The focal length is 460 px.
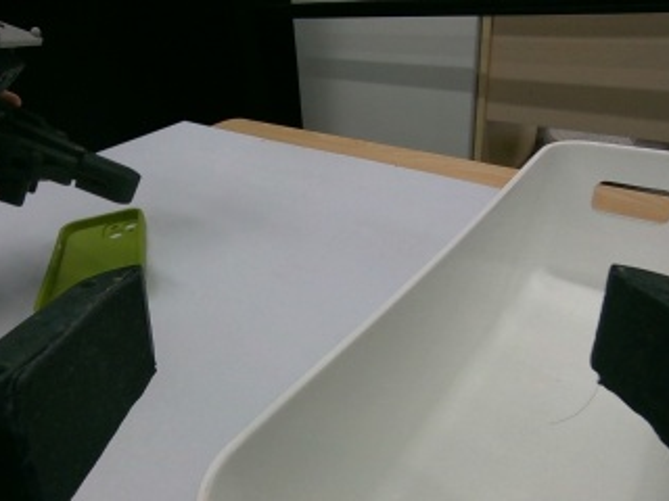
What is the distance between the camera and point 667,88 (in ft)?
3.797

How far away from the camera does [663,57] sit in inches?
44.61

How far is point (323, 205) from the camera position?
43.5 centimetres

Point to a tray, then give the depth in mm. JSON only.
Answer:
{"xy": [431, 303], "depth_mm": 186}

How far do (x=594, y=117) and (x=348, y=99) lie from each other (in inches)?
32.33

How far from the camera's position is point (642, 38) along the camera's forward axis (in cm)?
114.1

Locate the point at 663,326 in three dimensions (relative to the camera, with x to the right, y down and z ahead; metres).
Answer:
(0.057, 0.013, 0.078)

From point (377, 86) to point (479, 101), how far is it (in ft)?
1.197

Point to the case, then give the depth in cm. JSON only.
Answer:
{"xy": [90, 255], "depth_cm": 39.2}

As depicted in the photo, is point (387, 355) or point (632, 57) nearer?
point (387, 355)

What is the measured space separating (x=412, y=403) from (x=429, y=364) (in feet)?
0.063

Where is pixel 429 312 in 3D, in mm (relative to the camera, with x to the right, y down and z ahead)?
(39, 25, 188)

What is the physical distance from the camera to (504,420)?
0.726 ft

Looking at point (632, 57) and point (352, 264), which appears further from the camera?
point (632, 57)

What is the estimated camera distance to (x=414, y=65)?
1.502m

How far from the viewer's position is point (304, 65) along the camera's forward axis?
172.3 centimetres

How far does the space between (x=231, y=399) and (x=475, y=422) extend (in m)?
0.129

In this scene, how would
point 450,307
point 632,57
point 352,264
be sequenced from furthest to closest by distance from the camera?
point 632,57
point 352,264
point 450,307

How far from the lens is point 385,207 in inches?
16.58
